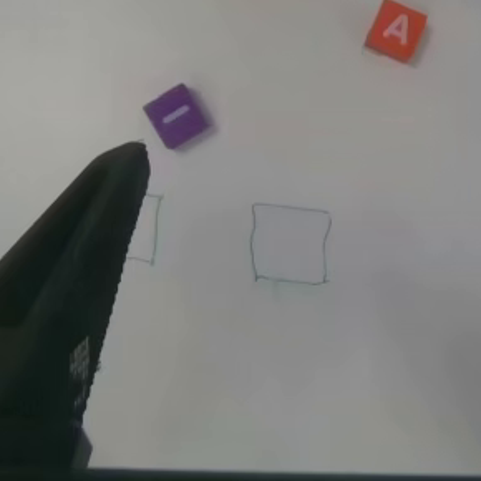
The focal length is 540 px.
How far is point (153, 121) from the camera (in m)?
0.331
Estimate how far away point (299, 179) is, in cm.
34.8
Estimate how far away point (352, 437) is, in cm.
34.7
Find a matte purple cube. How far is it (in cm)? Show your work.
Pixel: (173, 110)
Edges: (163, 93), (190, 139)
Size in pixels = √((190 − 163)² + (139 − 93)²) = 53 px
Real size ≈ 3.2 cm
Depth = focal length × real size ÷ size in pixels = 540 × 3.2 ÷ 53 = 32.6 cm
